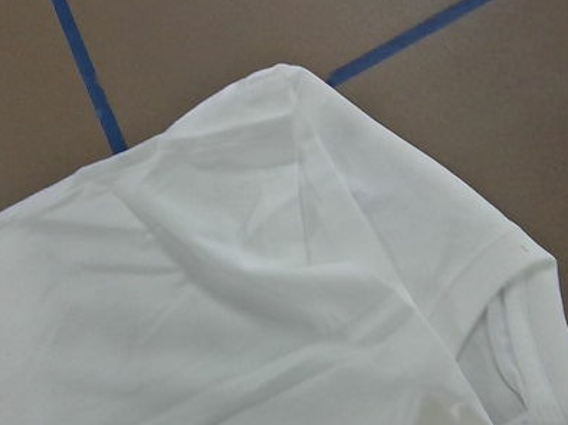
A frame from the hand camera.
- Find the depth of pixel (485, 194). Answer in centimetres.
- around 34.6 centimetres
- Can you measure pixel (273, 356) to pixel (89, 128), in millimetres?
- around 195 millimetres
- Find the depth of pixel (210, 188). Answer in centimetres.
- around 39.1 centimetres
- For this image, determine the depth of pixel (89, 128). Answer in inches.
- around 17.1 inches
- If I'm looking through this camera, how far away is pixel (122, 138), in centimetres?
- around 42.5 centimetres
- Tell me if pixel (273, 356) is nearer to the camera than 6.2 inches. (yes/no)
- no
